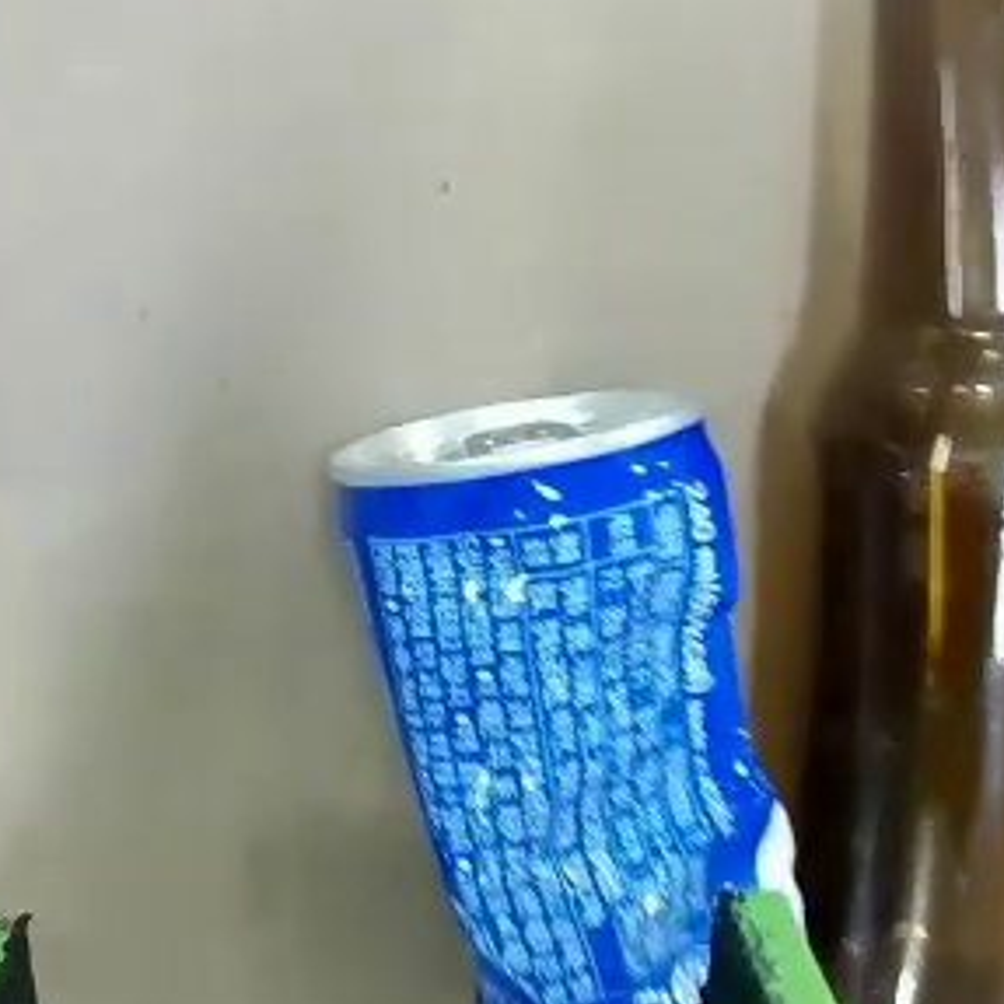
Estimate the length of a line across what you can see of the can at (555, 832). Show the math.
Physical span ≈ 4.6 cm
Endpoints: (437, 862), (766, 779)
Apparent span = √((766 - 437)² + (862 - 779)²) = 339 px
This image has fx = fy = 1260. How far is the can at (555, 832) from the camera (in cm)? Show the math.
Depth = focal length · physical span / apparent span = 1260 · 4.6 / 339 = 17.1 cm
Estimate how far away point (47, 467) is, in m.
0.184
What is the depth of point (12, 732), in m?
0.191
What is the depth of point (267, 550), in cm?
19.2
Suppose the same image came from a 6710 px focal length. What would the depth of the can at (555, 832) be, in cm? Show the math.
Depth = focal length · physical span / apparent span = 6710 · 4.6 / 339 = 91.1 cm
